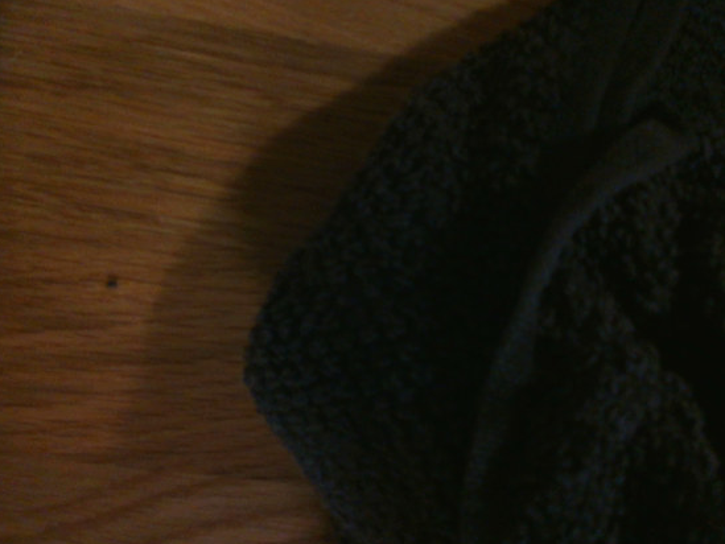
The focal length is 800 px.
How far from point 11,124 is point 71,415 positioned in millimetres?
66

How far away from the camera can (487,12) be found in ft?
0.628

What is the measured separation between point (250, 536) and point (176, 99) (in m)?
0.100

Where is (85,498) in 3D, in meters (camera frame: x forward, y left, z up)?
(0.176, 0.060, -0.049)

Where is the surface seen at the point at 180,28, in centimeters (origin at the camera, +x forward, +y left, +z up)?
(18.4, 4.2, 5.6)

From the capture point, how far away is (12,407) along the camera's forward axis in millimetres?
175

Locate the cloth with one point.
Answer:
(573, 328)

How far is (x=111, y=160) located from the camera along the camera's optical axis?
0.594 feet

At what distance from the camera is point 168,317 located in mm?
180

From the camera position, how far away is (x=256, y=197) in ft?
0.602

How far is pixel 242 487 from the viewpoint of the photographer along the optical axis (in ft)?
0.587

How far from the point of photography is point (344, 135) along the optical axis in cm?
18.6

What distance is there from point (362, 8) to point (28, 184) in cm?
8.6

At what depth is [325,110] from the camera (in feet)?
0.612
